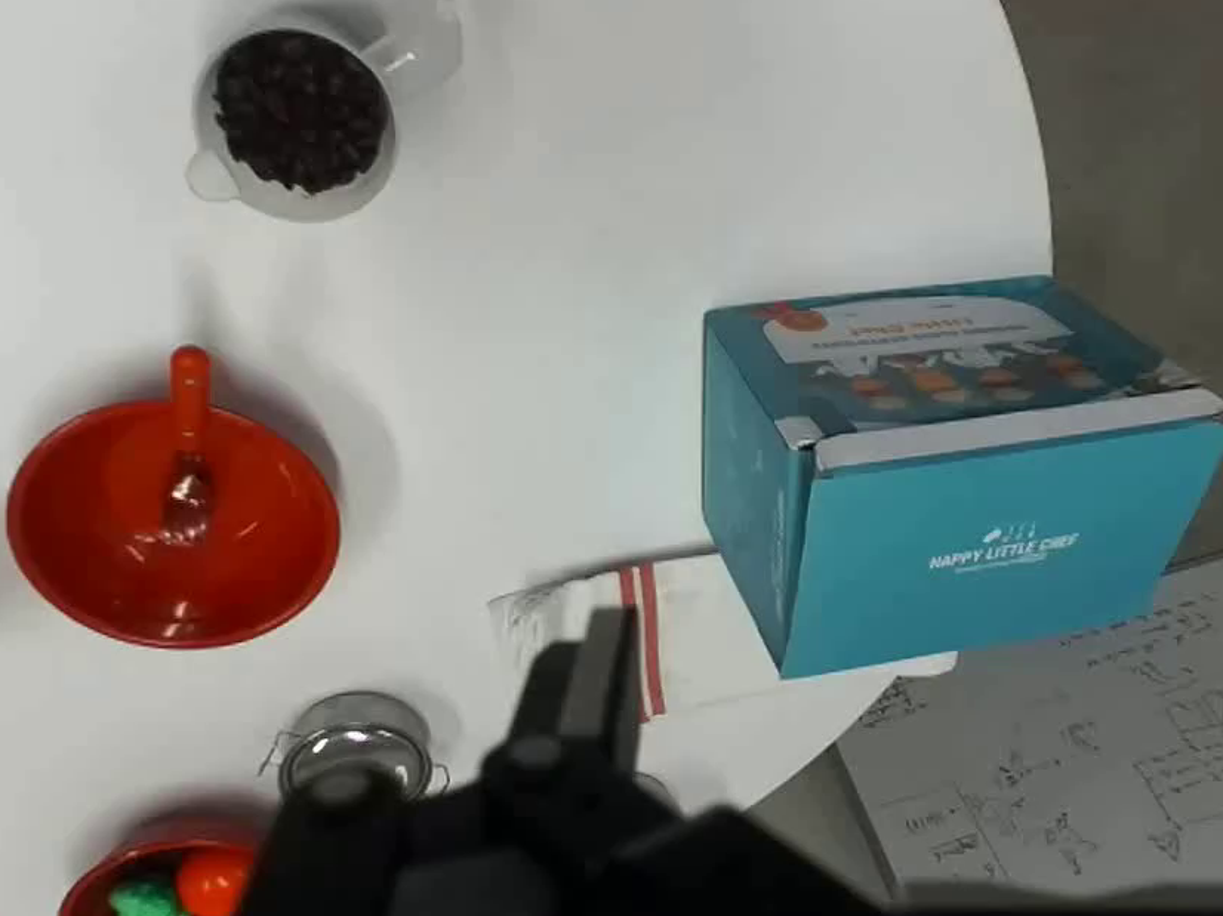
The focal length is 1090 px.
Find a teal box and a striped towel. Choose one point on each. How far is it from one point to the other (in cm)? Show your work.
Teal box: pixel (995, 558), depth ≈ 57.1 cm
Striped towel: pixel (698, 638), depth ≈ 78.6 cm
Offset in the image plane ≈ 17.5 cm
Depth offset = 78.6 - 57.1 = 21.5 cm
Total distance = √(offset in the image plane² + depth offset²) = √(17.5² + 21.5²) = 27.7 cm
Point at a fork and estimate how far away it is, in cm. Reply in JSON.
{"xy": [190, 407], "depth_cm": 51.9}
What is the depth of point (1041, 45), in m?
1.450
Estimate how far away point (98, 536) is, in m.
0.611
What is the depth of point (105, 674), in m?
0.684
